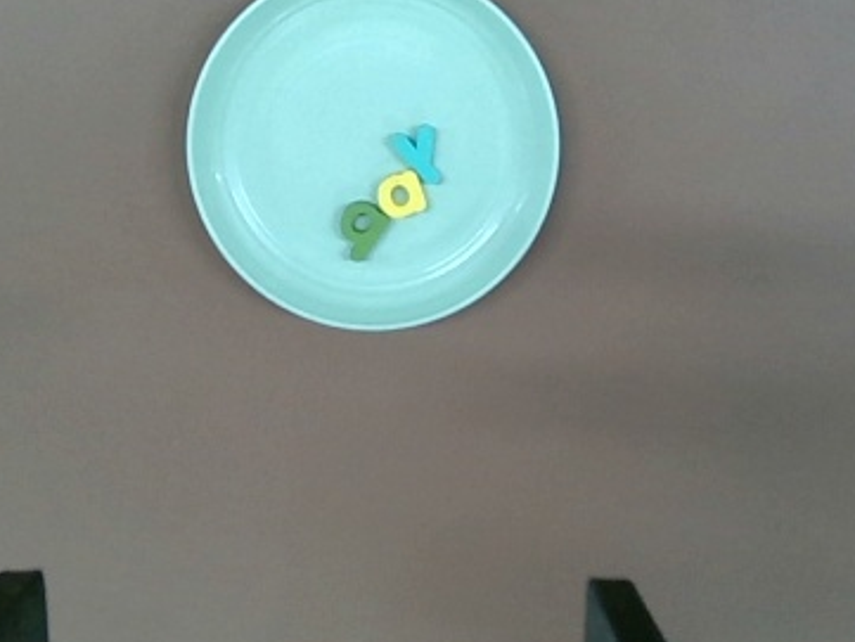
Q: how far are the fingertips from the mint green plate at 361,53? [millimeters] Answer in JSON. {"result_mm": 375}
